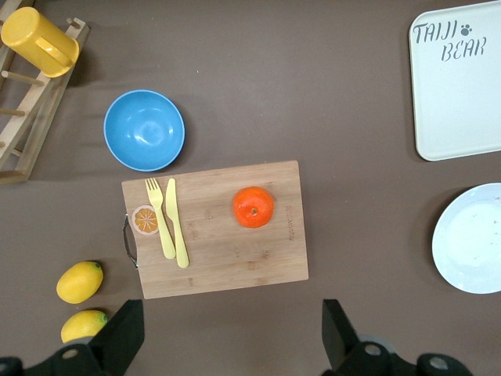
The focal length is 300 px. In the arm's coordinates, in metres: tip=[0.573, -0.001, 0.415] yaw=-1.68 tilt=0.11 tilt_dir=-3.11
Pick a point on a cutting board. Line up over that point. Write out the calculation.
Cutting board: pixel (232, 256)
Spot straight below the gripper: (244, 182)
Offset right in the image ≈ -0.026 m
Offset up in the image ≈ -0.144 m
Image right, in the arm's axes = (cos(yaw), sin(yaw)) = (cos(-1.68), sin(-1.68)) = (-0.109, -0.994)
Image up, in the arm's axes = (-sin(yaw), cos(yaw)) = (0.994, -0.109)
Move = offset right × image right + offset up × image up = -0.026 × (-0.109, -0.994) + (-0.144) × (0.994, -0.109) = (-0.140, 0.042) m
Target = tip + move = (0.573, -0.001) + (-0.140, 0.042) = (0.433, 0.041) m
Distance to move = √((-0.140)² + 0.042²) = 0.146 m
Lined up already (within 0.02 m)? 0.146 ≥ 0.02, so no
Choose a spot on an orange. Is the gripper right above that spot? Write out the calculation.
Orange: pixel (253, 201)
Spot straight below the gripper: (244, 182)
Offset right in the image ≈ 0.016 m
Offset up in the image ≈ -0.023 m
Image right, in the arm's axes = (cos(yaw), sin(yaw)) = (cos(-1.68), sin(-1.68)) = (-0.109, -0.994)
Image up, in the arm's axes = (-sin(yaw), cos(yaw)) = (0.994, -0.109)
Move = offset right × image right + offset up × image up = 0.016 × (-0.109, -0.994) + (-0.023) × (0.994, -0.109) = (-0.025, -0.013) m
Target = tip + move = (0.573, -0.001) + (-0.025, -0.013) = (0.548, -0.014) m
Distance to move = √((-0.025)² + (-0.013)²) = 0.028 m
Lined up (within 0.02 m)? 0.028 ≥ 0.02, so no
